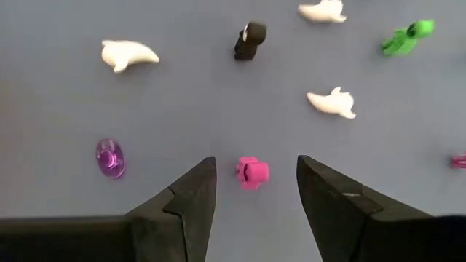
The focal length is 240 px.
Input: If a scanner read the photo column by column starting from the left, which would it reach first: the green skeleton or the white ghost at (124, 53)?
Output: the white ghost
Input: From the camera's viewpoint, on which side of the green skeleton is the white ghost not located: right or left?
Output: right
